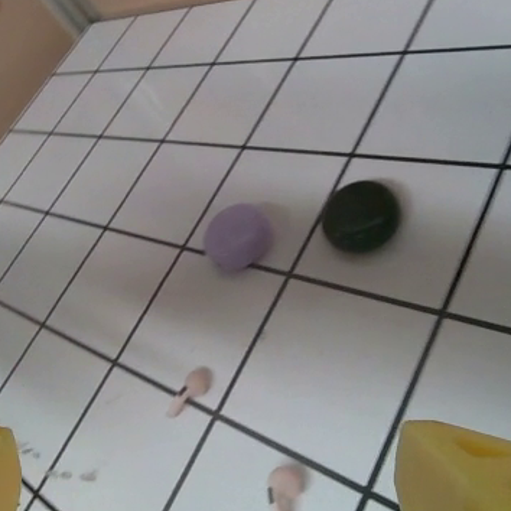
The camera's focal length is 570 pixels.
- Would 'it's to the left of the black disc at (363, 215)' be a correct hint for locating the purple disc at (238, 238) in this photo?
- Yes
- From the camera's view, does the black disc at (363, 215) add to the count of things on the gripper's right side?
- Yes
